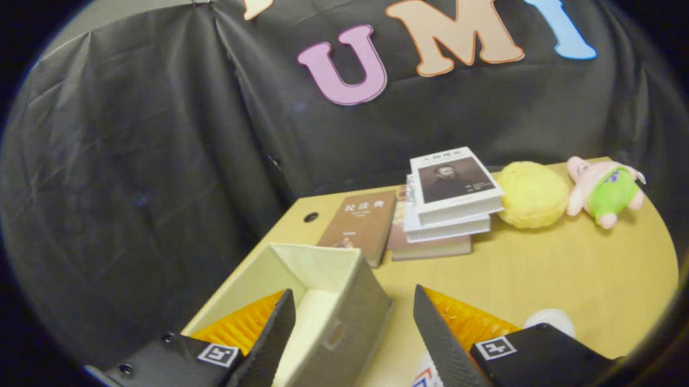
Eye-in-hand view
### I'd like the distance from the camera to point <219, 90>.
0.870 m

### What's the camera's distance to point <419, 223>?
0.447 m

### Kindly provide the distance between point <314, 181> and point <203, 146>.
0.538 m

### Depth check: which is nearer the camera, point <498, 56> or point <314, 181>?
Point <498, 56>

### Depth estimate for point <203, 146>, please.
0.857 m

### Would you say point <330, 324> lies more than 0.5 m from where the camera is?
No

### Looking at this photo, what's the depth of point <504, 252>?
0.367 m

### Using depth, how far is point <419, 223> from point <504, 252>?
0.186 m

